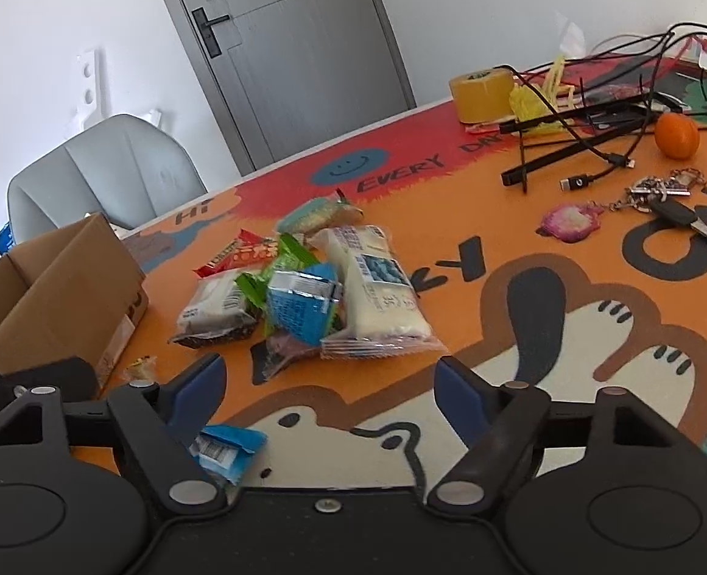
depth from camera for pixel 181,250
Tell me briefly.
The camera is 47.2 cm from pixel 181,250.

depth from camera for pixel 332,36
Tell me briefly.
The camera is 174.8 cm from pixel 332,36.

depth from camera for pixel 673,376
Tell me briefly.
The camera is 17.1 cm from pixel 673,376.

